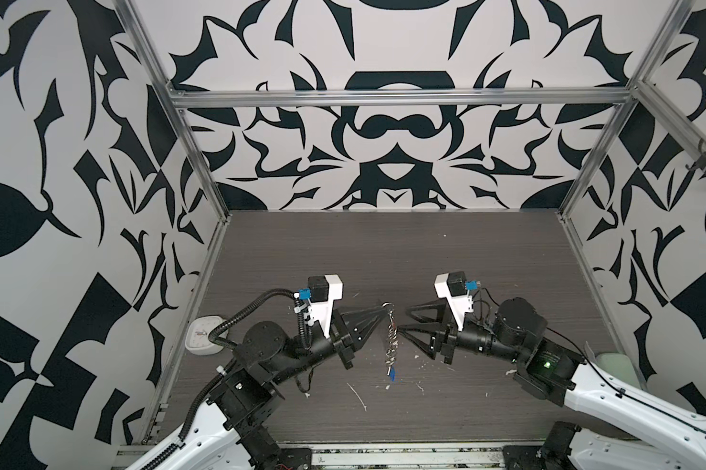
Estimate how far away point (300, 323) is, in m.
0.522
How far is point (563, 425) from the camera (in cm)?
68.3
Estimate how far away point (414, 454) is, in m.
0.768
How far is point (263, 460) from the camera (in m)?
0.643
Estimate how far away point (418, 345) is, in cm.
61.4
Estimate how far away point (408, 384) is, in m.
0.865
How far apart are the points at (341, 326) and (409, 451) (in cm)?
41.6
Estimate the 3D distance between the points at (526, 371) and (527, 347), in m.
0.040
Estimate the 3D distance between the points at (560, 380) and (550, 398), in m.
0.046
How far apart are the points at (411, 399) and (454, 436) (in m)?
0.121
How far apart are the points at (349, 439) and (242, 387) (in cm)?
36.3
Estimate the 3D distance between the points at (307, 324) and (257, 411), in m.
0.136
